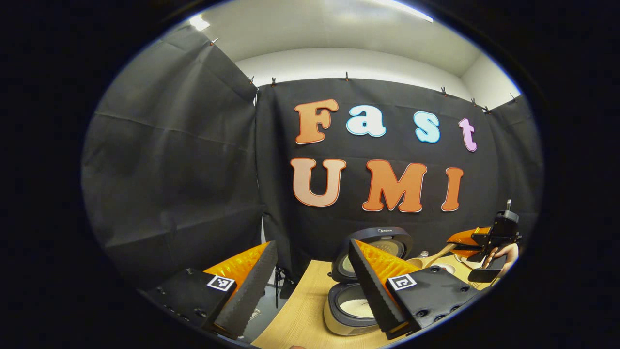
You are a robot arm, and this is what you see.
depth reading for the surface at (295, 283): 1029 millimeters
camera range to the surface at (339, 220): 837 millimeters
the surface at (353, 191) depth: 809 millimeters
range to the surface at (384, 276): 78 millimeters
